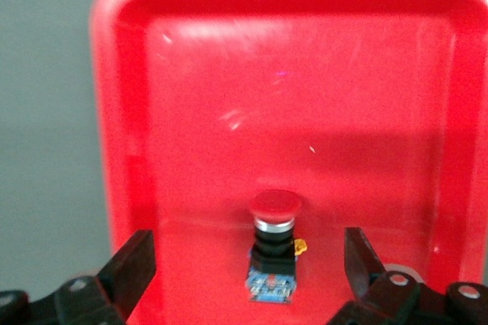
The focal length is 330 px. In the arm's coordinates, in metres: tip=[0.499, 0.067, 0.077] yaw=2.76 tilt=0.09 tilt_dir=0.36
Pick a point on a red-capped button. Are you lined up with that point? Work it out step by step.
Red-capped button: at (275, 207)
Where the gripper would land: (266, 189)
Offset right in the image ≈ 0.007 m
Offset up in the image ≈ -0.010 m
Image right, in the arm's axes = (cos(yaw), sin(yaw)) = (cos(2.76), sin(2.76)) = (-0.928, 0.372)
Image up, in the arm's axes = (-sin(yaw), cos(yaw)) = (-0.372, -0.928)
Move = offset right × image right + offset up × image up = 0.007 × (-0.928, 0.372) + (-0.010) × (-0.372, -0.928) = (-0.003, 0.012) m
Target = tip + move = (0.499, 0.067) + (-0.003, 0.012) = (0.496, 0.079) m
Length of the move = √((-0.003)² + 0.012²) = 0.012 m
Lined up (within 0.02 m)? 0.012 < 0.02, so yes
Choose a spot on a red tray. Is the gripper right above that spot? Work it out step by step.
Red tray: at (346, 87)
Where the gripper would land: (266, 189)
Offset right in the image ≈ 0.059 m
Offset up in the image ≈ 0.078 m
Image right, in the arm's axes = (cos(yaw), sin(yaw)) = (cos(2.76), sin(2.76)) = (-0.928, 0.372)
Image up, in the arm's axes = (-sin(yaw), cos(yaw)) = (-0.372, -0.928)
Move = offset right × image right + offset up × image up = 0.059 × (-0.928, 0.372) + 0.078 × (-0.372, -0.928) = (-0.084, -0.050) m
Target = tip + move = (0.499, 0.067) + (-0.084, -0.050) = (0.415, 0.017) m
Length of the move = √((-0.084)² + (-0.050)²) = 0.098 m
Lined up (within 0.02 m)? 0.098 ≥ 0.02, so no
